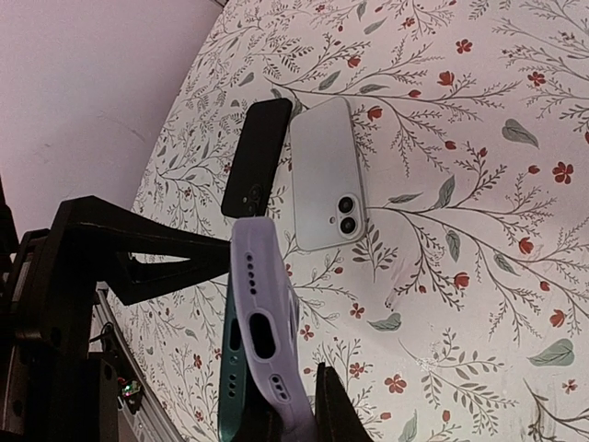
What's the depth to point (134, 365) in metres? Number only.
0.461
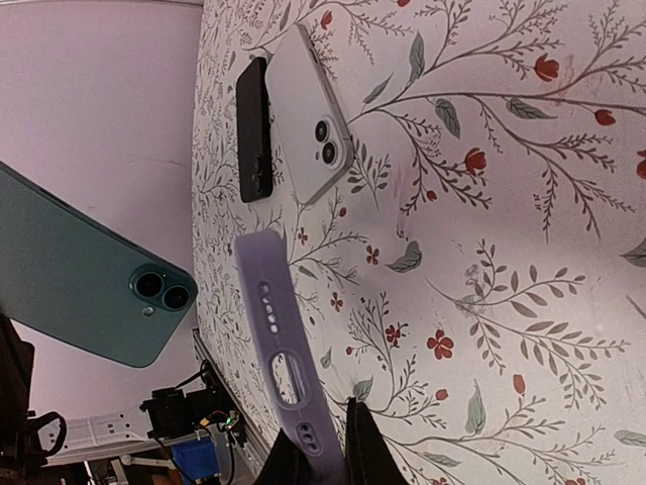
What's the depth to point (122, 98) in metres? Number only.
0.554
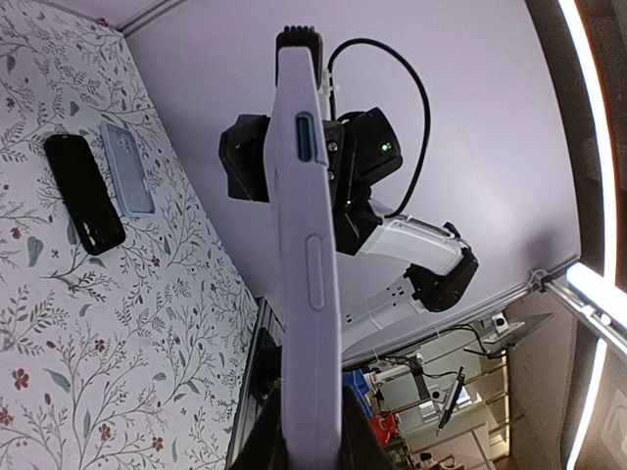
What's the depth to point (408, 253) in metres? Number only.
0.441
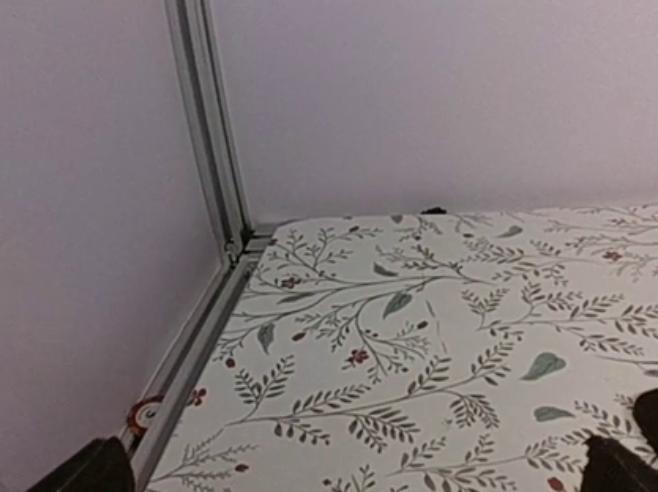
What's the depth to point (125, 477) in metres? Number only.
0.099
